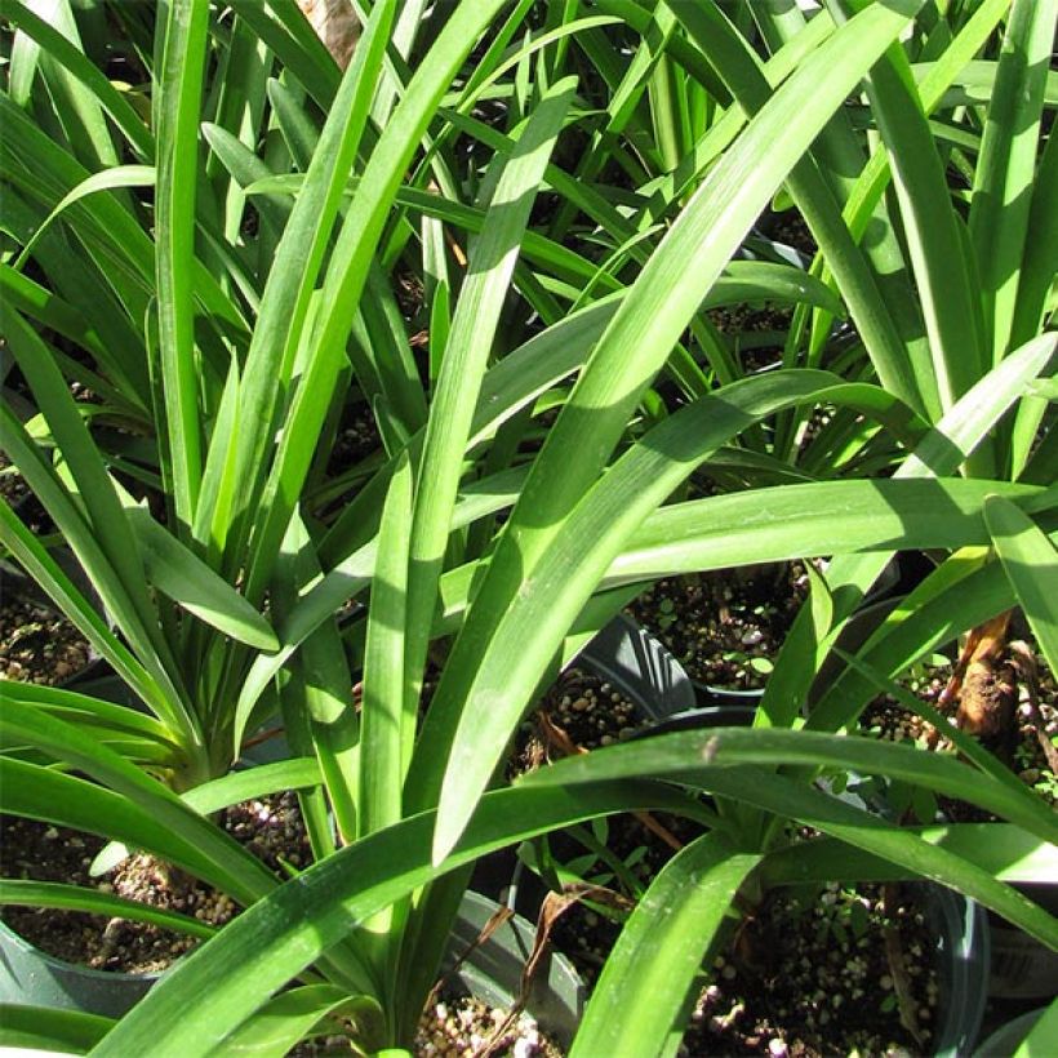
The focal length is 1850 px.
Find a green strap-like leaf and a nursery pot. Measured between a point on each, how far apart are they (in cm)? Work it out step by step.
Green strap-like leaf: pixel (472, 359), depth ≈ 65.1 cm
Nursery pot: pixel (509, 967), depth ≈ 70.8 cm
Gap in the image plane ≈ 22.8 cm
Depth gap = 70.8 − 65.1 = 5.7 cm
Total distance = √(gap in the image plane² + depth gap²) = √(22.8² + 5.7²) = 23.5 cm
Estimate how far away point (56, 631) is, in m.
0.897
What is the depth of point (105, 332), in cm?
85.9
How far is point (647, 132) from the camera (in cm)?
97.5
